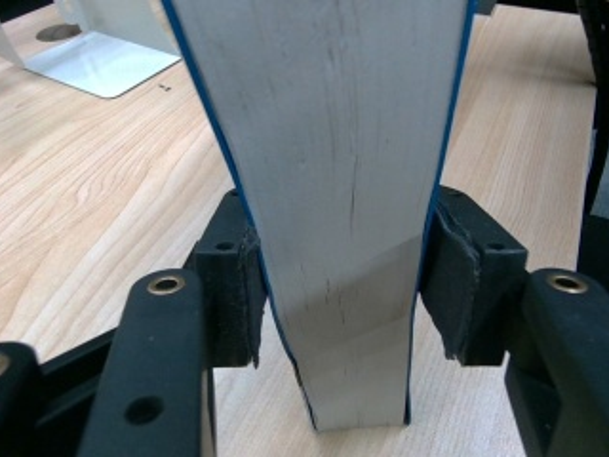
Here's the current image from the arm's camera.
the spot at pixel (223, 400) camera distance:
6.7 inches
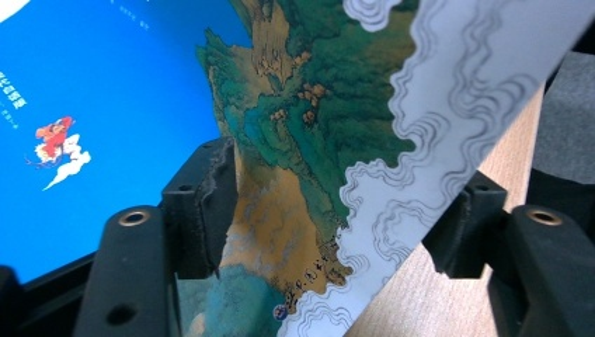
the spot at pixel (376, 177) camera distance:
2.7 inches
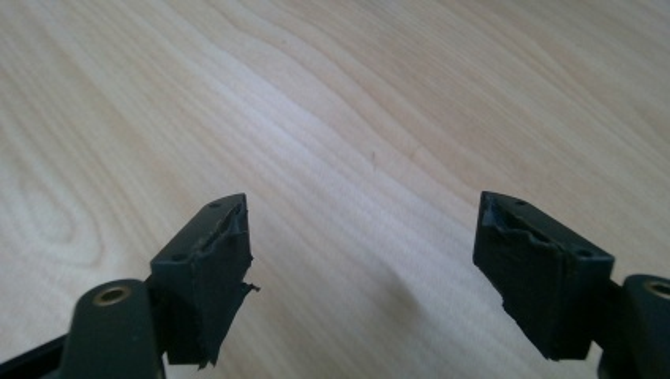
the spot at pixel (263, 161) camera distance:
5.6 inches
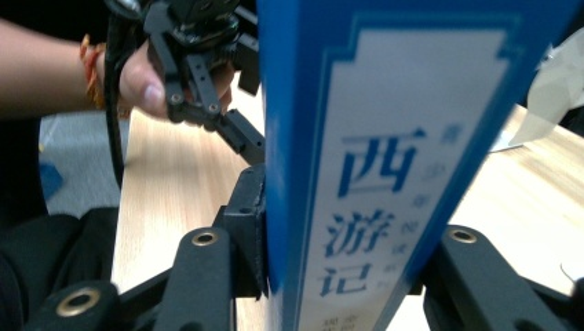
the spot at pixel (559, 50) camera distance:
11.0 inches
